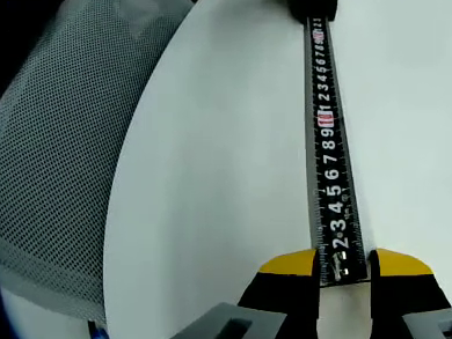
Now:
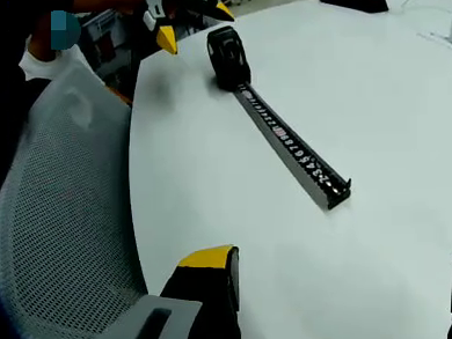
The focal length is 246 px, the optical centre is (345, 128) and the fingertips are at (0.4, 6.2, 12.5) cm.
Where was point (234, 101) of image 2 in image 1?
[301, 36]
